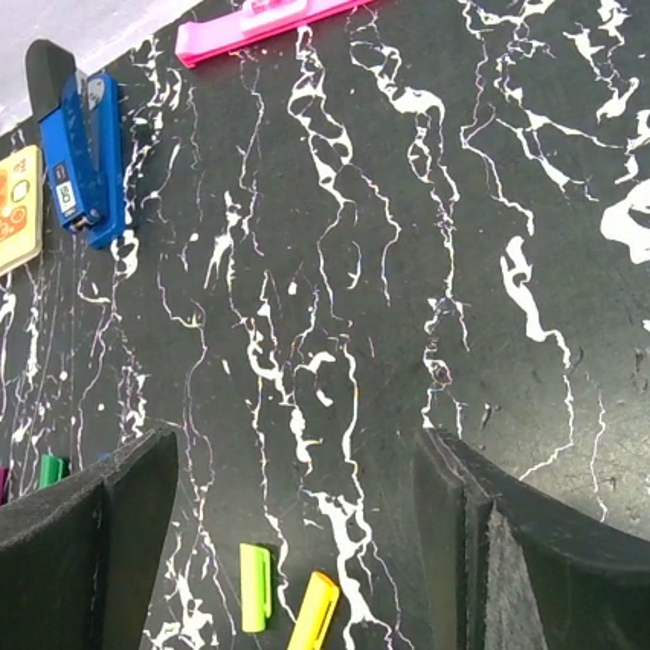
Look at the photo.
Which way should the gripper drift, right or left, to bump into the blue stapler? Left.
If they were matching objects, which would take up fewer pixels in this wrist-camera shot, the yellow cap at (319, 601) or the blue stapler? The blue stapler.
A mislabeled point sits on the blue stapler although it was supposed to mark the pink bar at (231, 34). Is the mistake an offset to the right or left? Left.
Using screen coordinates where y increases downward, is the dy needed to move a cursor from the blue stapler to the yellow cap at (319, 601) positive or negative? Positive.
If the yellow cap at (319, 601) were perfectly sharp in this shot, would any blur on the blue stapler come from it being in front of the focus or behind the focus? Behind the focus.
